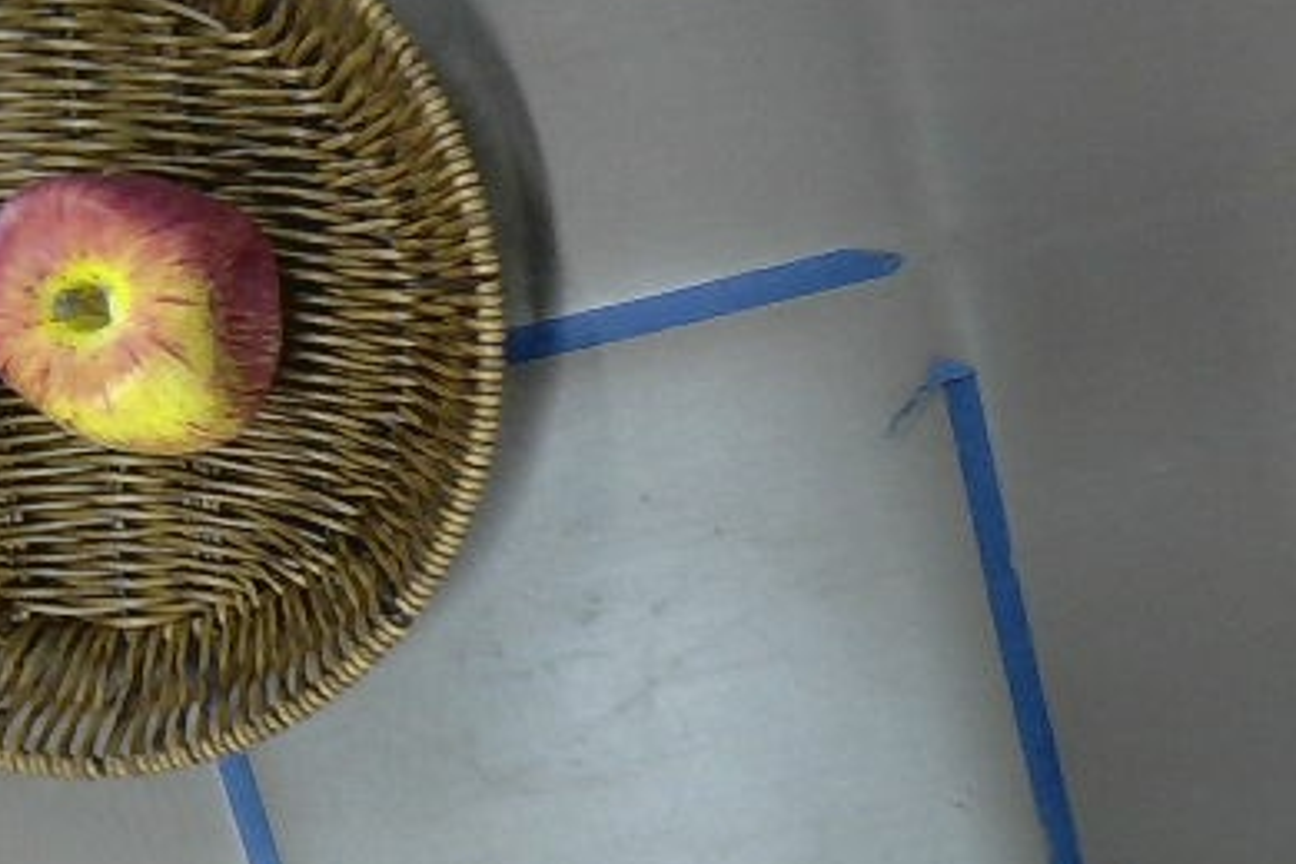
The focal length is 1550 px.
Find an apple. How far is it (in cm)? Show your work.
Location: (124, 287)
Endpoints: (126, 174), (126, 446)
Apparent span = 446 - 174 = 272 px
Actual span: about 6.7 cm
Distance from the camera = focal length * actual span / apparent span = 1550 * 6.7 / 272 = 38.2 cm
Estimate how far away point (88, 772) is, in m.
0.429
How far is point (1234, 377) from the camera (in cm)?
43.2
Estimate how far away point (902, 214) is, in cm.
42.5
